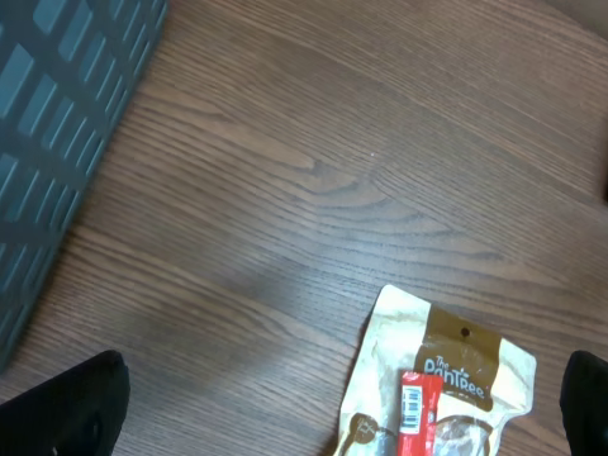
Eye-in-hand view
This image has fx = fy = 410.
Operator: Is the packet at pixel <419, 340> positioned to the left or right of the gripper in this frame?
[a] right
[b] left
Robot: [a]
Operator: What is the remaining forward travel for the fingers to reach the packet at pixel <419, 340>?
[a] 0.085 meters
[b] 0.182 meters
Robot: [b]
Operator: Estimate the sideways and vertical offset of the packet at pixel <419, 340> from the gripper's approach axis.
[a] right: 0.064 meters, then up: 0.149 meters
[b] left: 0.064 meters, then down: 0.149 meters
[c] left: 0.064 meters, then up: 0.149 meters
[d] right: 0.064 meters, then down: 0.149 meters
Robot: [d]
